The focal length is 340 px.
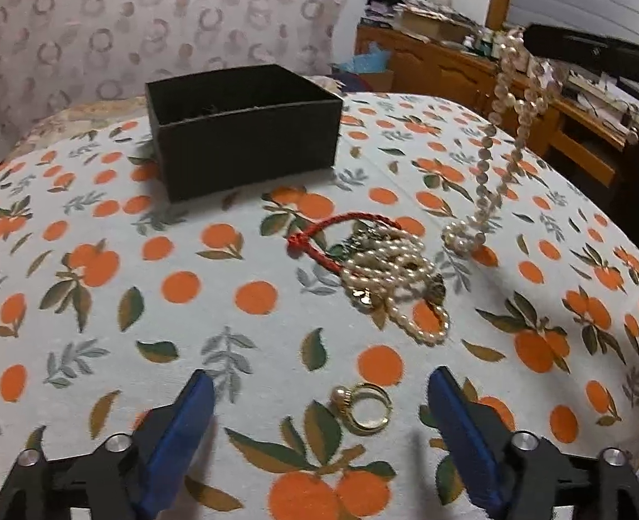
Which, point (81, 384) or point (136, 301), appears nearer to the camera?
point (81, 384)

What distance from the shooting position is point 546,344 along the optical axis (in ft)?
0.526

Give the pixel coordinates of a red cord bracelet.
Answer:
(345, 234)

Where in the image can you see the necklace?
[483, 166]

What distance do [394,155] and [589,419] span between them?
0.254 metres

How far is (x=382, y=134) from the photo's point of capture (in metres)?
0.323

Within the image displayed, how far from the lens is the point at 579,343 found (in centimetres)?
16.2

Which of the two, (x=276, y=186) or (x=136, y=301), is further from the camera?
(x=276, y=186)

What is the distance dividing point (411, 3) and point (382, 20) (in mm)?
358

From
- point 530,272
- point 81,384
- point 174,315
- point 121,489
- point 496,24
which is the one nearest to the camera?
point 121,489

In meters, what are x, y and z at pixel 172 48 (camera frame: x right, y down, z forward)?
(-0.846, -1.246, 1.588)

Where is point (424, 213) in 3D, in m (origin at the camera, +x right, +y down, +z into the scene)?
(0.074, -0.033, 0.232)

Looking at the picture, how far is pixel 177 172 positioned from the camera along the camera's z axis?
7.80 inches

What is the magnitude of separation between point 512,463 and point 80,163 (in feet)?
1.170

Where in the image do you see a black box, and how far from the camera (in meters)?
[242, 128], 0.200 meters

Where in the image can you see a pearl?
(365, 407)

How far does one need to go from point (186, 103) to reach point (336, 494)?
0.314 meters

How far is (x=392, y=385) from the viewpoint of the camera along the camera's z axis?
0.139 metres

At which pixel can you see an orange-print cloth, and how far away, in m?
(100,295), 0.155 m

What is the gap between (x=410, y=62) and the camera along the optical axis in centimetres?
165.0

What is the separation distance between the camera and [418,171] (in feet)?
0.906

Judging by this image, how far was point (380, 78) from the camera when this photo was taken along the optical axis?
1.758 meters
